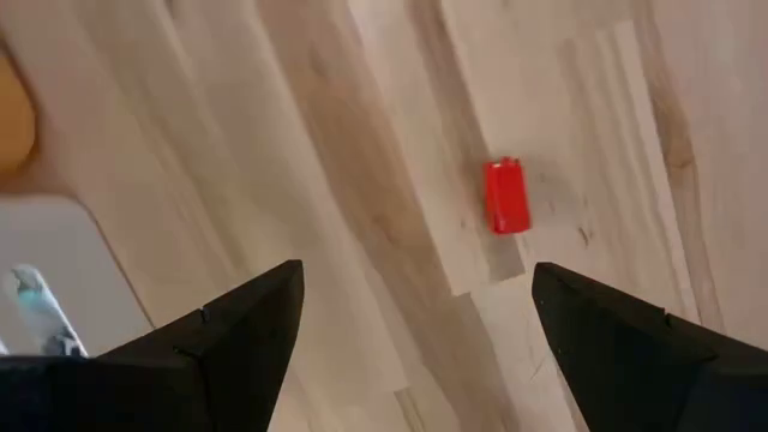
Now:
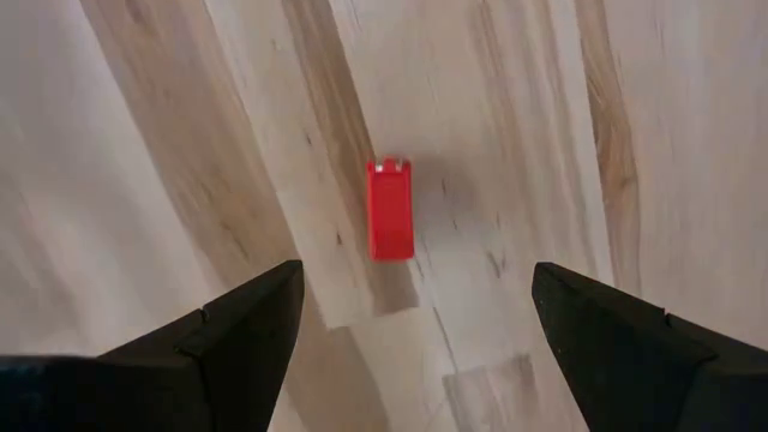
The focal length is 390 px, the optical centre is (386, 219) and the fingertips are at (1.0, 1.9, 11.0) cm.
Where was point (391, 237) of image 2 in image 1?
[509, 216]
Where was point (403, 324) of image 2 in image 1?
[514, 288]
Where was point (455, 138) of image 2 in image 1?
[550, 143]
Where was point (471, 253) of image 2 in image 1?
[564, 228]
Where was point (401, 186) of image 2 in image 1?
[514, 177]
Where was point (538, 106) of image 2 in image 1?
[612, 116]
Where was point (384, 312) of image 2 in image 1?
[498, 279]
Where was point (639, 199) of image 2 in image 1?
[697, 179]
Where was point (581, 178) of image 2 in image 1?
[649, 167]
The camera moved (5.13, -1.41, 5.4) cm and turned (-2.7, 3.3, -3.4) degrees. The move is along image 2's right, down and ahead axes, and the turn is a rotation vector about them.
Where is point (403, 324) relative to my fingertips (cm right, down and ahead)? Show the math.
Same point in image 1: (514, 288)
Lens distortion: small
Without the rotation = (514, 288) rotated by (2.7, -3.3, 3.4) degrees = (485, 275)
Parallax in x = 485 − 403 = 82 px
Pixels from centre = 485 − 386 = 99 px
Depth = (focal length × move right − pixels from centre × move ahead) / parallax = (390 × 5.13 − 99 × 5.4) / 82 = (2000.7 − 534.6) / 82 = 1466.1 / 82 = 17.9 cm
Right of the camera = (x − centre x) × depth / focal length = (403 − 386) × 17.9 / 390 = 0.8 cm
Down from the camera = (y − centre y) × depth / focal length = (324 − 219) × 17.9 / 390 = 4.8 cm
From the fingertips = (right, down, depth) − fingertips = (0.8, 4.8, 17.9) − (1.0, 1.9, 11.0) = (-0.2, 2.9, 6.9) cm
Is that point where the fingertips would close? no
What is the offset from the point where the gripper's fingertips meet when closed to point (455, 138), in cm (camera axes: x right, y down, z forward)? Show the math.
Same point in image 1: (550, 143)
Lens distortion: small
Without the rotation = (550, 143) rotated by (2.7, -3.3, 3.4) degrees = (530, 135)
Parallax in x = 530 − 455 = 75 px
Pixels from centre = 530 − 386 = 144 px
Depth = (focal length × move right − pixels from centre × move ahead) / parallax = (390 × 5.13 − 144 × 5.4) / 75 = (2000.7 − 777.6) / 75 = 1223.1 / 75 = 16.3 cm
Right of the camera = (x − centre x) × depth / focal length = (455 − 386) × 16.3 / 390 = 2.9 cm
Down from the camera = (y − centre y) × depth / focal length = (138 − 219) × 16.3 / 390 = -3.4 cm
From the fingertips = (right, down, depth) − fingertips = (2.9, -3.4, 16.3) − (1.0, 1.9, 11.0) = (1.9, -5.3, 5.3) cm
Is that point where the fingertips would close? no
